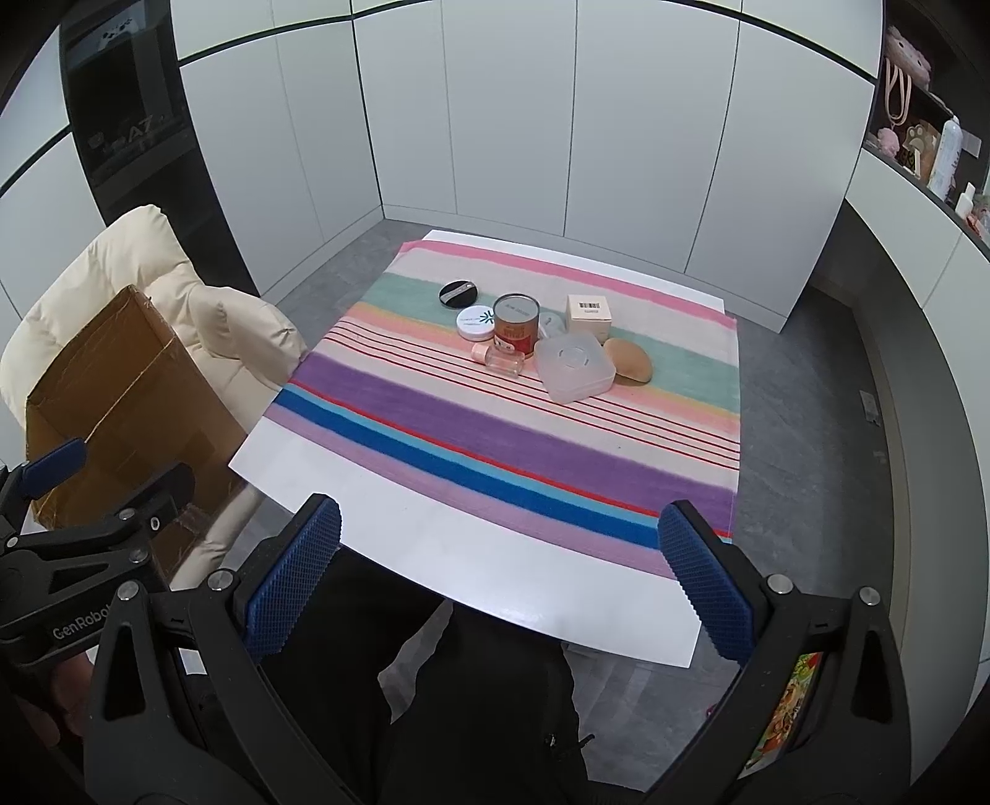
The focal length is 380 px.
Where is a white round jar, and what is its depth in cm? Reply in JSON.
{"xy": [476, 322], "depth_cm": 49.0}
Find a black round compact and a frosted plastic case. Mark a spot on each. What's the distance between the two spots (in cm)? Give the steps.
Black round compact: at (458, 292), depth ~ 53.2 cm
Frosted plastic case: at (573, 366), depth ~ 42.8 cm
Gap in the image plane ~ 18.2 cm
Depth gap = 53.2 - 42.8 = 10.4 cm
Straight-line distance = sqrt(gap in the image plane**2 + depth gap**2) = sqrt(18.2**2 + 10.4**2) = 21.0 cm
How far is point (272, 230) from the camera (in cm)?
114.3
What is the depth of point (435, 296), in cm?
54.9
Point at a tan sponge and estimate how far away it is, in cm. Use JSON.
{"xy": [628, 361], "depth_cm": 43.9}
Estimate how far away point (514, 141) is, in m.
1.13
